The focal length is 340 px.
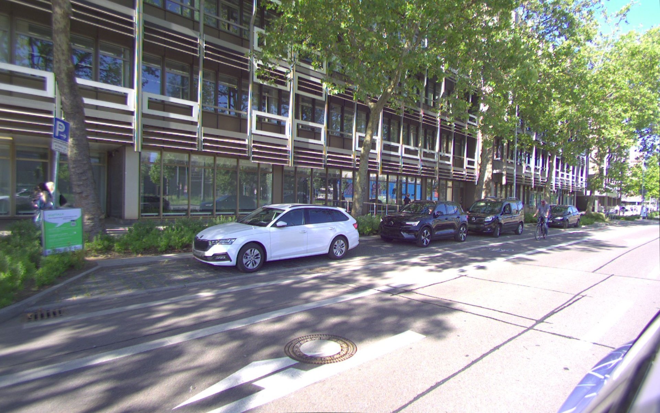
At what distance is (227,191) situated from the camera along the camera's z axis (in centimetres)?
2599

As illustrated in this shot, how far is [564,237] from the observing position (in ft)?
51.4

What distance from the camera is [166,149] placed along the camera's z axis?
50.9 feet

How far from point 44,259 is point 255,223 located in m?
4.00

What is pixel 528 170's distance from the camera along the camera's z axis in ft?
115

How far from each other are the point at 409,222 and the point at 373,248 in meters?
1.74

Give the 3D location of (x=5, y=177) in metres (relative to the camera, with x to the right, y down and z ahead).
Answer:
(-13.59, -1.01, 14.47)

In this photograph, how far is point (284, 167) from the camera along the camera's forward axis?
64.5 ft

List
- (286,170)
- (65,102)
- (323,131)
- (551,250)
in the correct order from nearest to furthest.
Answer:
1. (65,102)
2. (551,250)
3. (323,131)
4. (286,170)

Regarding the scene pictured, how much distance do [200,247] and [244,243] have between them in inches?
39.9

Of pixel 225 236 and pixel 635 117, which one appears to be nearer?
pixel 225 236

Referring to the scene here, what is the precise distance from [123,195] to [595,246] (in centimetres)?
1838

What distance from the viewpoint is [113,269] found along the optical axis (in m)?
7.35

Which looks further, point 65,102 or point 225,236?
point 65,102

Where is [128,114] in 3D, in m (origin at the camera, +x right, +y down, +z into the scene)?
(-7.74, -3.31, 13.41)

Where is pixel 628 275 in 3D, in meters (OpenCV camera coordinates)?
(6.52, 1.51, 7.33)

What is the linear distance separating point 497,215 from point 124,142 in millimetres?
16510

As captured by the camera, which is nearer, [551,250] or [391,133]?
[551,250]

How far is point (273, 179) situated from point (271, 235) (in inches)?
459

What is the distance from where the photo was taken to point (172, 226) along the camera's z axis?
35.6 feet

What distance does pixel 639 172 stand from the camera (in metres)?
40.2

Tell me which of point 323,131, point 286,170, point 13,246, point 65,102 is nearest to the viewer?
point 13,246

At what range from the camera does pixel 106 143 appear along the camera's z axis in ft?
45.8
